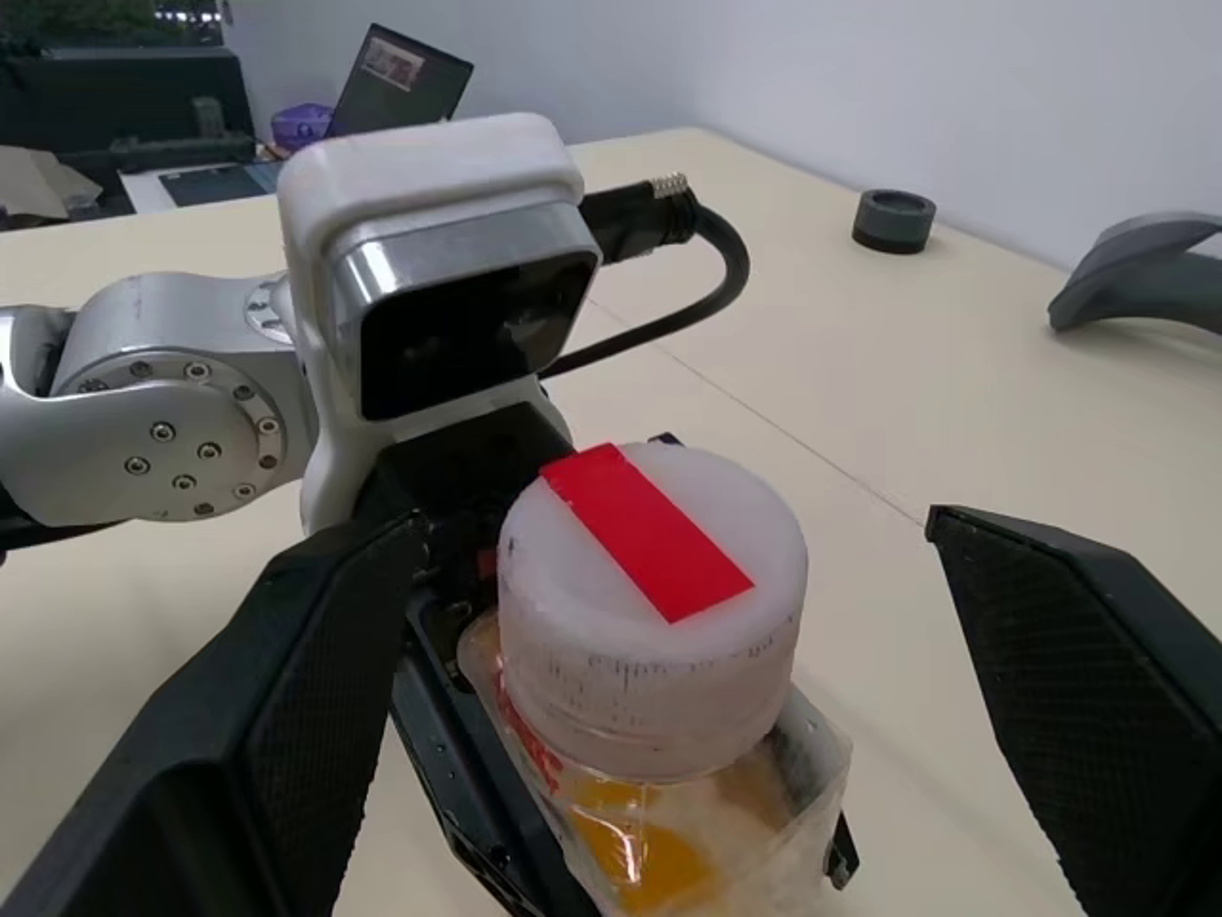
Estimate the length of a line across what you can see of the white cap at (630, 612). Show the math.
Real size ≈ 3.9 cm
Endpoints: (501, 612), (800, 612)
Size in pixels = 800 - 501 = 299 px
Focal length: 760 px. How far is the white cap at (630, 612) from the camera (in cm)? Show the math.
Distance = focal length * real size / size in pixels = 760 * 3.9 / 299 = 9.9 cm
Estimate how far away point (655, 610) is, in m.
0.093
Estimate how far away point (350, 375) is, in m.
0.120
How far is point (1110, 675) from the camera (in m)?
0.068
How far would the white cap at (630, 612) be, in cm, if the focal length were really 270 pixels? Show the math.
Distance = focal length * real size / size in pixels = 270 * 3.9 / 299 = 3.5 cm
